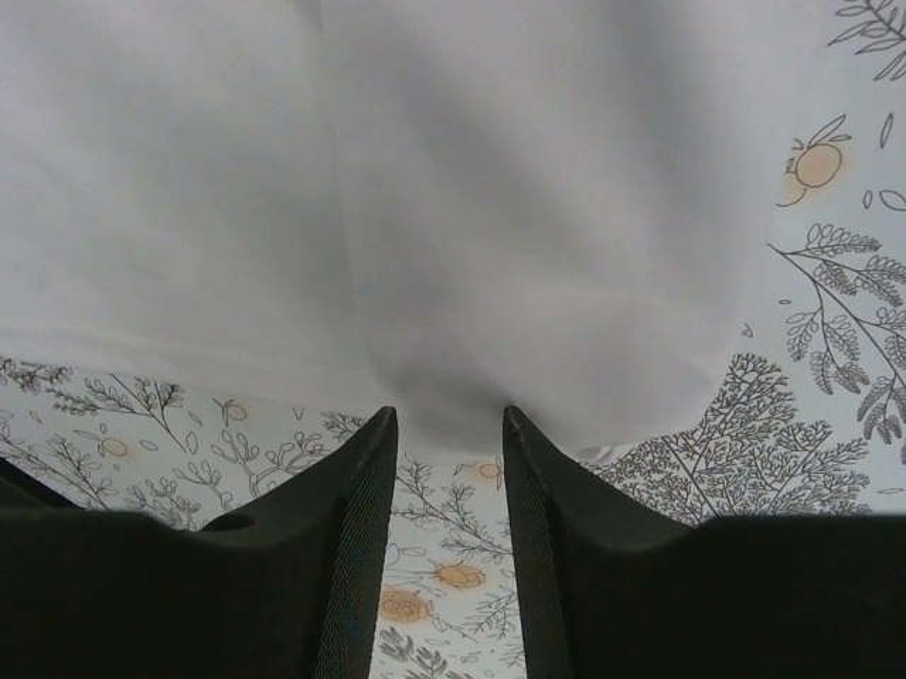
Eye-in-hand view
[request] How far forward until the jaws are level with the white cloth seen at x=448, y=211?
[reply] 3.5 cm
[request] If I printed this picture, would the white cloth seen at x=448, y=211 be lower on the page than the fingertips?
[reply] no
